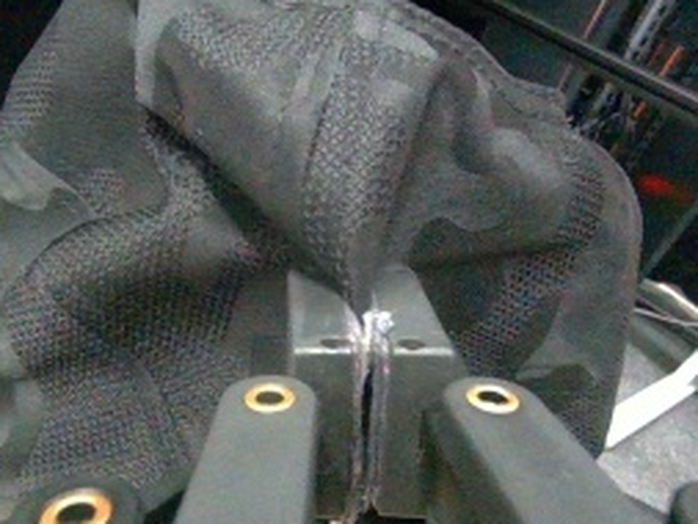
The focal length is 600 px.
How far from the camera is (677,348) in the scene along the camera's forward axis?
6.178 ft

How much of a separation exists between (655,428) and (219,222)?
1.707m

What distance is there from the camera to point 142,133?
0.454 ft

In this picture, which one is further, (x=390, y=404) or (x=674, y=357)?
(x=674, y=357)

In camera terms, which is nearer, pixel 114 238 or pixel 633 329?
pixel 114 238

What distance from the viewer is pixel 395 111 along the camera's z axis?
11.4 cm

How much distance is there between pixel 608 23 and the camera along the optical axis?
4.746 feet

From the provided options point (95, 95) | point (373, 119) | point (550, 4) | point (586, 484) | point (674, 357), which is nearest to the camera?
point (586, 484)

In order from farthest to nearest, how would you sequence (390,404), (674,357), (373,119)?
(674,357)
(373,119)
(390,404)

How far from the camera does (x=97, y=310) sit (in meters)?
0.128

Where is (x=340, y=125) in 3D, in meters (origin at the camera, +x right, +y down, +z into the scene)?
(-0.002, -0.025, 0.111)

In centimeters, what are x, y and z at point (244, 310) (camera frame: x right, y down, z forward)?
(-2.3, 1.1, 13.0)

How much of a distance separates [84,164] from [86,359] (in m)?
0.049

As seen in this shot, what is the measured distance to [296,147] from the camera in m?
0.110

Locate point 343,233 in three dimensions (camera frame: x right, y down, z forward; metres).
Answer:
(-0.001, -0.005, 0.106)

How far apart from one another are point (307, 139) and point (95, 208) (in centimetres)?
6.1

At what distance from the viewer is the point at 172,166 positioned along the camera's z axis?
0.439 ft

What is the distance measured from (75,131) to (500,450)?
12.8 centimetres

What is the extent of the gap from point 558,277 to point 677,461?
1613 mm

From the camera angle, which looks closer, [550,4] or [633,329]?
[550,4]

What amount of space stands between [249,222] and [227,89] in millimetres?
28

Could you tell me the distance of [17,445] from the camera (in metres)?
0.127

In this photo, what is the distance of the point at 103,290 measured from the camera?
4.93 inches
